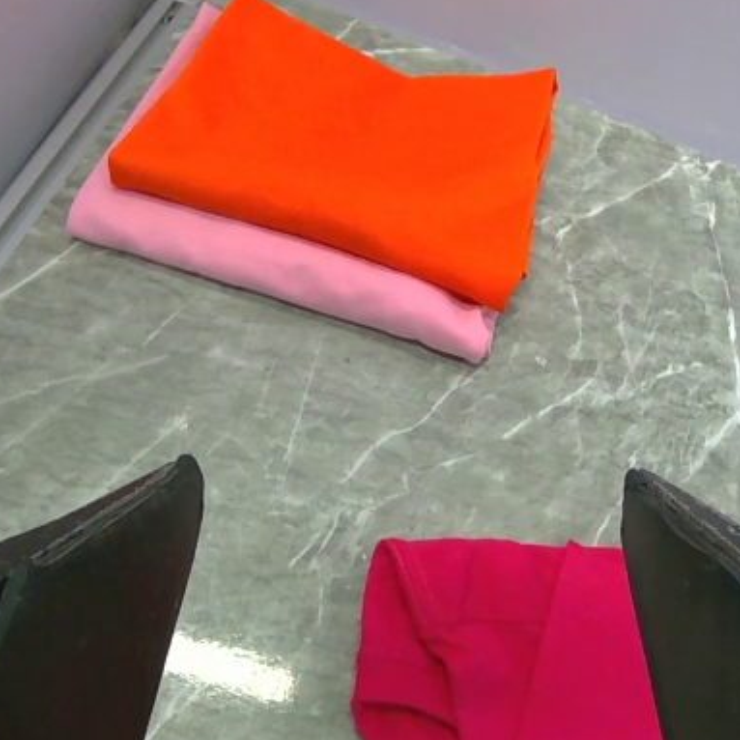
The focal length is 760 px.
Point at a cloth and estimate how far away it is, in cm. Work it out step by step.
Location: (284, 128)
Edges: (178, 77), (536, 194)
Span in pixels = √((536 − 178)² + (194 − 77)²) = 377 px
Physical span ≈ 23.9 cm
Depth = focal length × physical span ÷ span in pixels = 760 × 23.9 ÷ 377 = 48.2 cm
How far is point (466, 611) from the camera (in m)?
0.39
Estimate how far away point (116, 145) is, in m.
0.45
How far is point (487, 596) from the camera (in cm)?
39.6
